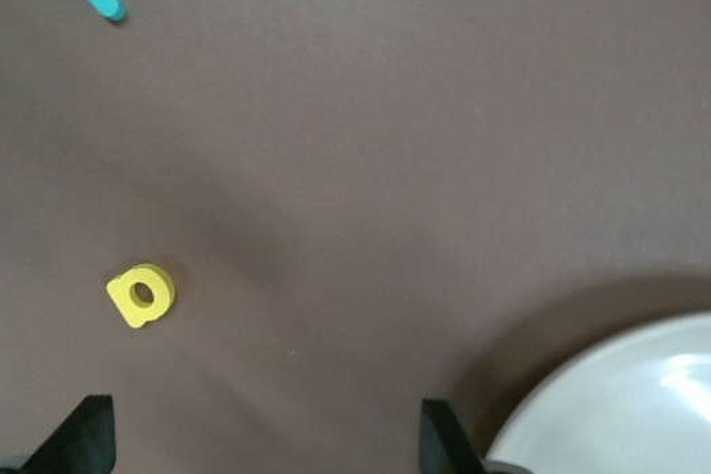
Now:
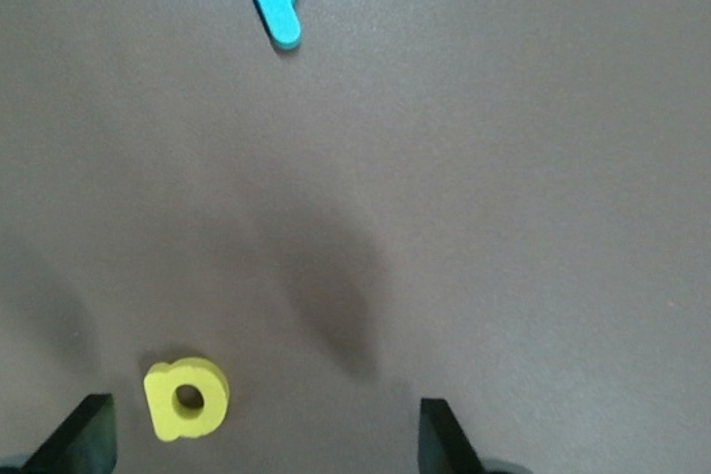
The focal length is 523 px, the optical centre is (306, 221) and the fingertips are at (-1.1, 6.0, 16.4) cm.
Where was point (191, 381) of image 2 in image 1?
[140, 279]
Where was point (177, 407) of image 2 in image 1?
[135, 300]
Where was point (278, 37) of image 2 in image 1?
[103, 13]
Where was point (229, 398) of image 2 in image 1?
[171, 287]
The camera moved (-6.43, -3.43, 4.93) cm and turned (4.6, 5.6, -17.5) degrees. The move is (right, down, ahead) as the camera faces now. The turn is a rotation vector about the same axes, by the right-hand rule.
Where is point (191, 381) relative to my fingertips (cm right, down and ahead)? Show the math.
In image 1: (140, 279)
Lens distortion: small
Corrected for the turn = (140, 279) rotated by (-4.6, -5.6, 17.5) degrees = (64, 261)
Shift in x = 64 - 191 = -127 px
Pixels from centre = 64 - 306 = -242 px
Depth = (focal length * move right - pixels from centre * move ahead) / shift = (523 * (-6.43) - (-242) * 4.93) / (-127) = (-3362.89 - (-1193.06)) / (-127) = -2169.83 / (-127) = 17.1 cm
Right of the camera = (x - centre x) * depth / focal length = (191 - 306) * 17.1 / 523 = -3.8 cm
Down from the camera = (y - centre y) * depth / focal length = (381 - 221) * 17.1 / 523 = 5.2 cm
From the fingertips = (right, down, depth) - fingertips = (-3.8, 5.2, 17.1) - (-1.1, 6.0, 16.4) = (-2.7, -0.8, 0.7) cm
Would closing now pinch that exact spot? maybe
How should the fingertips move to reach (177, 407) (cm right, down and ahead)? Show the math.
In image 1: (135, 300)
Lens distortion: small
Corrected for the turn = (135, 300) rotated by (-4.6, -5.6, 17.5) degrees = (51, 281)
Shift in x = 51 - 177 = -126 px
Pixels from centre = 51 - 306 = -255 px
Depth = (focal length * move right - pixels from centre * move ahead) / shift = (523 * (-6.43) - (-255) * 4.93) / (-126) = (-3362.89 - (-1257.15)) / (-126) = -2105.74 / (-126) = 16.7 cm
Right of the camera = (x - centre x) * depth / focal length = (177 - 306) * 16.7 / 523 = -4.1 cm
Down from the camera = (y - centre y) * depth / focal length = (407 - 221) * 16.7 / 523 = 5.9 cm
From the fingertips = (right, down, depth) - fingertips = (-4.1, 5.9, 16.7) - (-1.1, 6.0, 16.4) = (-3.0, -0.1, 0.3) cm
Would closing now pinch that exact spot? maybe
